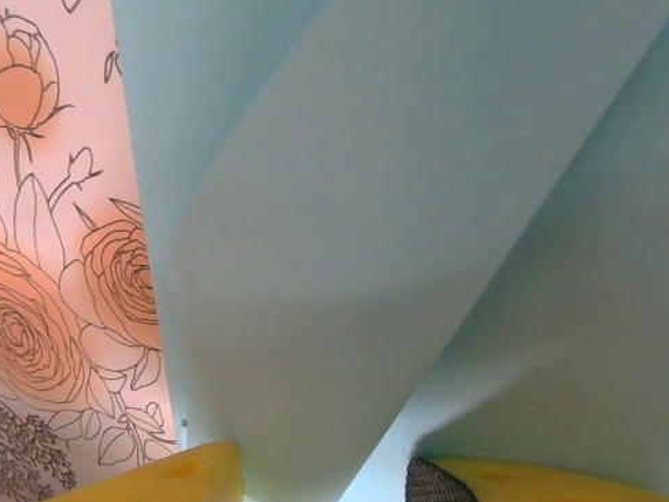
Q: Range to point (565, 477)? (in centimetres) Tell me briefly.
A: Roughly 7.3 cm from the viewpoint.
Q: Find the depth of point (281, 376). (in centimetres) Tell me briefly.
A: 8.8 cm from the camera.
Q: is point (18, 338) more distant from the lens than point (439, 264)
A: yes
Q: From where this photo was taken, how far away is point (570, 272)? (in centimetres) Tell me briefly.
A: Roughly 6.7 cm from the viewpoint.
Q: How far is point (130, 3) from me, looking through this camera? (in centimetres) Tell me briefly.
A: Estimated at 7.5 cm.
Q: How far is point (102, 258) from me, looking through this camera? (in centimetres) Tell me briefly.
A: Looks like 9.8 cm.
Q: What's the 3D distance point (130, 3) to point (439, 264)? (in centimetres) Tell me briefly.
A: Just about 5.6 cm.
